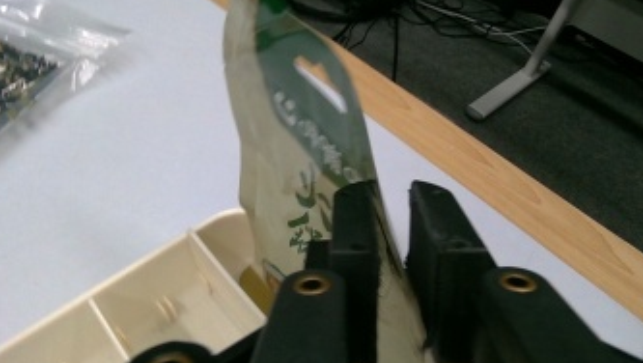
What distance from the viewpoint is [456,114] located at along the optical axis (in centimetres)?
140.3

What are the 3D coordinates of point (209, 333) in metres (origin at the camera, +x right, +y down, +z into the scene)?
(-0.060, 0.082, 0.228)

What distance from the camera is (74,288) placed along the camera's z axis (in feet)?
0.793

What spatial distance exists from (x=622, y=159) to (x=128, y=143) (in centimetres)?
154.3

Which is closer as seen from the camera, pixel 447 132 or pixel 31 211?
pixel 31 211

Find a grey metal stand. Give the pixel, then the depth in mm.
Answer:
(613,33), 1283 mm

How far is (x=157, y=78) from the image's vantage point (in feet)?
1.166

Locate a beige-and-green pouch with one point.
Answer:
(298, 138)

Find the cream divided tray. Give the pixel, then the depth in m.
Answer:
(101, 327), 0.201 m

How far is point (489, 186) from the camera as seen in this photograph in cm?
33.8

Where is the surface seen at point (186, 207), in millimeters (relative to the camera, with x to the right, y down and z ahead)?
(-88, 17, 282)

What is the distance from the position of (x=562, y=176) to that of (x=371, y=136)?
1.166 metres

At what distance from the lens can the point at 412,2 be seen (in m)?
1.822

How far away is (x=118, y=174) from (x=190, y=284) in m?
0.110

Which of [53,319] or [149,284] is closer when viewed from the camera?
[53,319]

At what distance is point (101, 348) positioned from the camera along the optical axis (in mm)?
208

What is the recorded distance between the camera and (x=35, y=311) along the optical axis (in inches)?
9.14

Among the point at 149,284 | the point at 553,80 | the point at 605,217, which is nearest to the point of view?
the point at 149,284

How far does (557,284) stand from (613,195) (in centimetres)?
121.3

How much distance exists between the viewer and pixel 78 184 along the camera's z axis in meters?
0.285
